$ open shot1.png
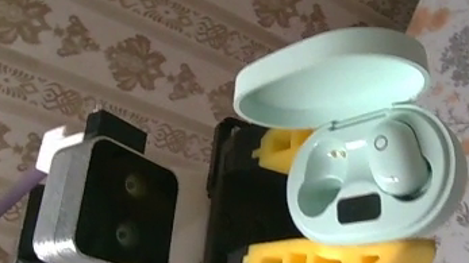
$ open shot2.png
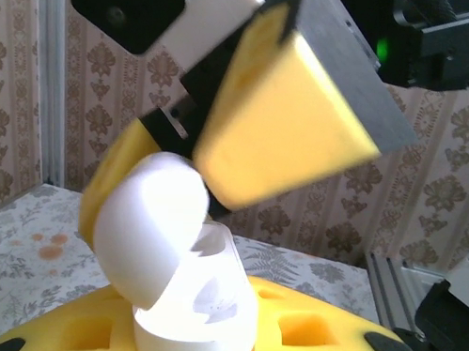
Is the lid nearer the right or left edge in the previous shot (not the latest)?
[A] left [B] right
B

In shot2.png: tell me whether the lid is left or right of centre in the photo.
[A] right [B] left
B

